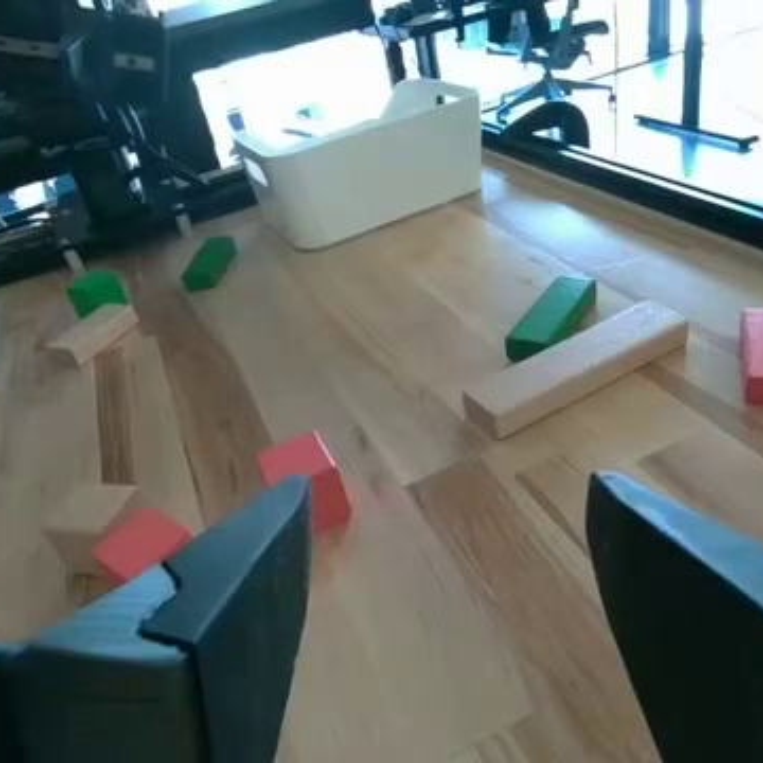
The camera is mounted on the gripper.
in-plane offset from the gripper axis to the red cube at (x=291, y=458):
Left 2.1 inches and down 3.1 inches
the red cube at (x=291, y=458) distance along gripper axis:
6.6 inches
